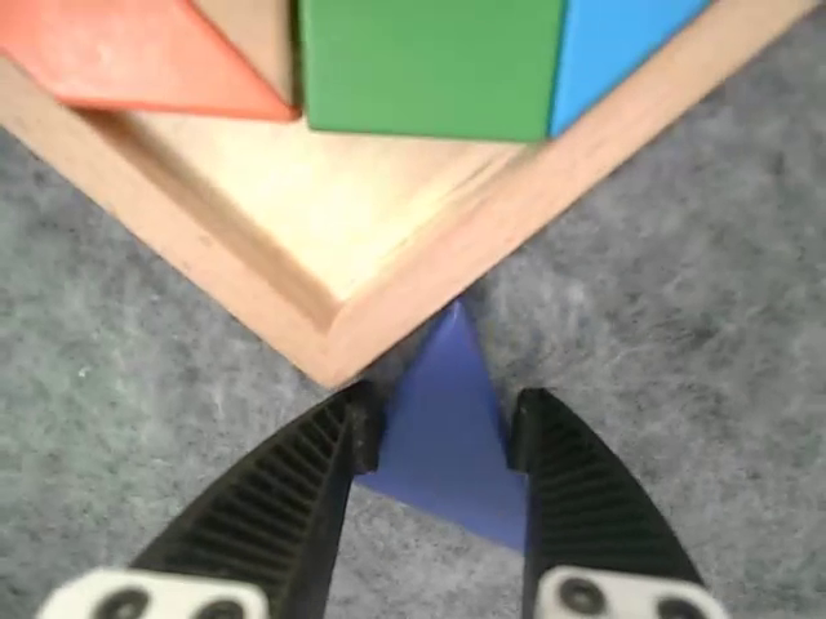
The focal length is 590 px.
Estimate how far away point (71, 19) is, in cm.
8.7
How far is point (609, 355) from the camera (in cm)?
11.9
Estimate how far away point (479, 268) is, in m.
0.102
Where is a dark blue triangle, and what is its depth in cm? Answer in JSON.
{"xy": [443, 467], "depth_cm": 12.1}
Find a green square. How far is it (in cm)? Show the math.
Pixel: (414, 67)
Edge pixels: (303, 70), (554, 70)
Apparent size = 554 - 303 = 251 px
Actual size: about 3.6 cm
Depth = focal length * actual size / apparent size = 590 * 3.6 / 251 = 8.5 cm
